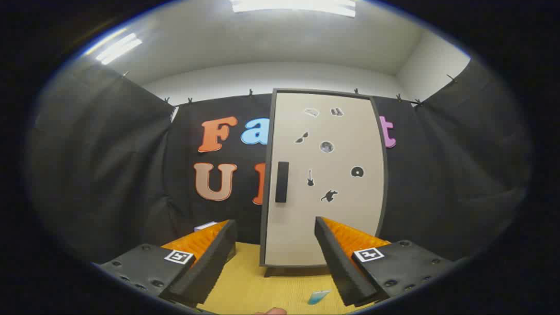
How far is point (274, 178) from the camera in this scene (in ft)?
1.756

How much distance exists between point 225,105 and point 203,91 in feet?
3.566

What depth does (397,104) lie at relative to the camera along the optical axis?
3.449 ft

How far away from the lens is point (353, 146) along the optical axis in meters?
0.548

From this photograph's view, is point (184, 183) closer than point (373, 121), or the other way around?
point (373, 121)

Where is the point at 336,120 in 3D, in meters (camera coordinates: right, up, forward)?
(0.203, 0.154, 0.576)

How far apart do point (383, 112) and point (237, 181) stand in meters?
1.200

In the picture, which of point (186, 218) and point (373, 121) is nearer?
point (373, 121)

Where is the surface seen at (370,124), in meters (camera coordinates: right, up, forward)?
(0.341, 0.145, 0.566)

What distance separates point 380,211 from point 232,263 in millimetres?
718

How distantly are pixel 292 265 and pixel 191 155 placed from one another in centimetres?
106.8

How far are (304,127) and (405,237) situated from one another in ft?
3.701

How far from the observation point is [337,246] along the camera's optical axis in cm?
9.3

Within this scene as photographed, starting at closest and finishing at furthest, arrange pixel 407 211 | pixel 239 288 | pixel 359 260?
pixel 359 260 < pixel 239 288 < pixel 407 211

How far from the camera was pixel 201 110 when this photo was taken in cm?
124.3

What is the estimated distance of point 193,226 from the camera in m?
1.018

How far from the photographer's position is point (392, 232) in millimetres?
846

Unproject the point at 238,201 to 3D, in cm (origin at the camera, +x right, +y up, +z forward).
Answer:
(-26.8, -32.6, 103.3)

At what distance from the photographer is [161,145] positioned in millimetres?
1099

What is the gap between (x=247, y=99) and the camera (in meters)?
1.222

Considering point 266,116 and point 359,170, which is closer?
point 359,170

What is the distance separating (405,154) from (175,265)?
130.9 cm

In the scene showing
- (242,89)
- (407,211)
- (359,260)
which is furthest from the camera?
(242,89)
